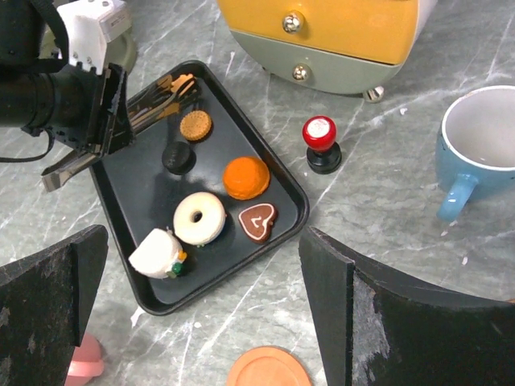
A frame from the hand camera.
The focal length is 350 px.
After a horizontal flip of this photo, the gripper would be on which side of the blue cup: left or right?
right
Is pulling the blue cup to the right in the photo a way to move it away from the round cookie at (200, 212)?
yes
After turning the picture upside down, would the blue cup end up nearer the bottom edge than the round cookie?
yes
